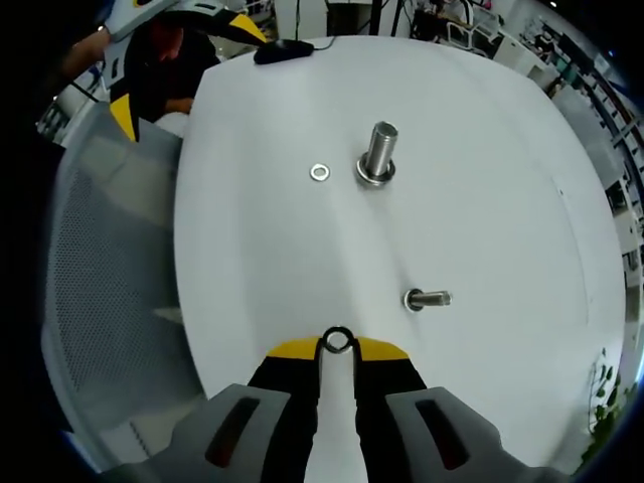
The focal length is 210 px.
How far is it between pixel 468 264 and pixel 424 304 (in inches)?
3.06

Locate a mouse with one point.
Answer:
(286, 49)

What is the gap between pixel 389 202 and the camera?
19.2 cm

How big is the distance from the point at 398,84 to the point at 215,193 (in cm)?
30.2

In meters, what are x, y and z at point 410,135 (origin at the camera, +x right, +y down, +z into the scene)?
(0.095, -0.130, 0.214)

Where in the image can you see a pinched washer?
(338, 339)

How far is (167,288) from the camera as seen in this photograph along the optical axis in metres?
0.178

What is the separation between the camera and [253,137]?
219 mm

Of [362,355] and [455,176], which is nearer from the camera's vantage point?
[362,355]

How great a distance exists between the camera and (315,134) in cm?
21.6

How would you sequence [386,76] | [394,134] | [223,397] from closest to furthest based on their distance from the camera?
1. [223,397]
2. [394,134]
3. [386,76]

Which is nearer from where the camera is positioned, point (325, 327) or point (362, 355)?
point (362, 355)

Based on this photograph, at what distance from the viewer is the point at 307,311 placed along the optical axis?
0.554 feet

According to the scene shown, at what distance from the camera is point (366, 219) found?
7.39 inches

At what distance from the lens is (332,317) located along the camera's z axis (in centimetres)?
16.7

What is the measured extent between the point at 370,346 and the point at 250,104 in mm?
316

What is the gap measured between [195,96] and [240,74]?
0.305ft

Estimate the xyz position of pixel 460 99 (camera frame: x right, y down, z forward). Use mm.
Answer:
(219, -245, 242)

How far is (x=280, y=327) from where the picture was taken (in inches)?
6.54
